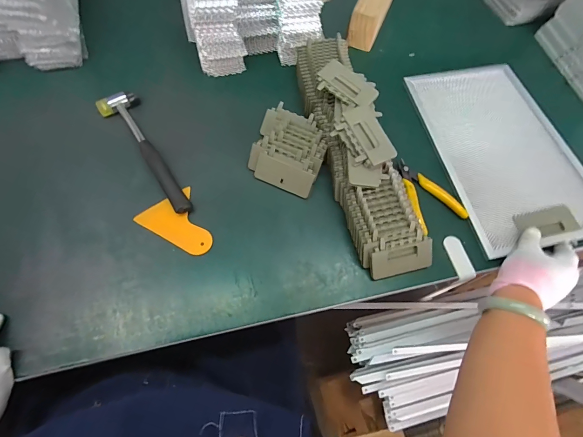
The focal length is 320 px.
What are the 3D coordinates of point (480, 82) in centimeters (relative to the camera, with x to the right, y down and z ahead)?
(33.5, -24.1, 57.0)

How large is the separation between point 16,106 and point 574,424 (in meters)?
1.290

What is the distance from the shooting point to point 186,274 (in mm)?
424

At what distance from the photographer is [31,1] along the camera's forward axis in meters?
0.445

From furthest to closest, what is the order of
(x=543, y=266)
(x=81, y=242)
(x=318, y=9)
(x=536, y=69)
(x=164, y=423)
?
(x=536, y=69), (x=318, y=9), (x=81, y=242), (x=543, y=266), (x=164, y=423)

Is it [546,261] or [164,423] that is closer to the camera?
[164,423]

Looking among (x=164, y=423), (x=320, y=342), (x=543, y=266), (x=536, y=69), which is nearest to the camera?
(x=164, y=423)

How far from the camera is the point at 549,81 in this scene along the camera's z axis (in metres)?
0.603

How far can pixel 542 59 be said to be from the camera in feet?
2.036

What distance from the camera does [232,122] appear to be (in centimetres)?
54.2

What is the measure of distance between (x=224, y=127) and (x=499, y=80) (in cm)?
49.4

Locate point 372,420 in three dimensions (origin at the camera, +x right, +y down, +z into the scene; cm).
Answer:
(17.3, 43.1, 68.3)

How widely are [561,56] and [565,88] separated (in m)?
0.062

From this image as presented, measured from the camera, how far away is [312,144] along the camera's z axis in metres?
0.458

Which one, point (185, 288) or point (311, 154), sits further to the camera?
point (311, 154)

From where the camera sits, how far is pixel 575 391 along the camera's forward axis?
50.1cm

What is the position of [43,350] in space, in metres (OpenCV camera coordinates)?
(-0.290, 0.154, 0.375)

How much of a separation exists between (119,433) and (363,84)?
47.8 cm

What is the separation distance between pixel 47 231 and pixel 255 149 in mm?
294

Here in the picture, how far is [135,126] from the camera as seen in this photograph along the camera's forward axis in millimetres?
501

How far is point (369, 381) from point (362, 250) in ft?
0.733

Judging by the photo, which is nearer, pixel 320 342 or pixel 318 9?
pixel 318 9

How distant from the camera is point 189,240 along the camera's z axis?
43.7 cm
